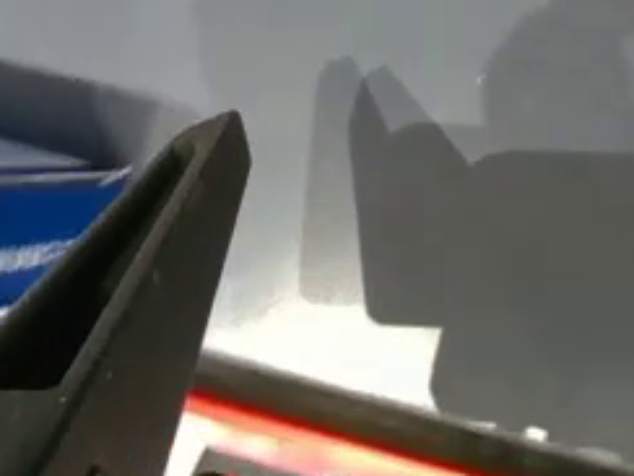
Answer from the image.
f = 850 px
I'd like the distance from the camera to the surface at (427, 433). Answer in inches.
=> 6.8 in.
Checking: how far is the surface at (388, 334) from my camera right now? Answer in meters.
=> 0.175 m.
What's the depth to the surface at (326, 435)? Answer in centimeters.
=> 17.8 cm.
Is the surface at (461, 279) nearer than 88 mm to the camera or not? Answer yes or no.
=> No.
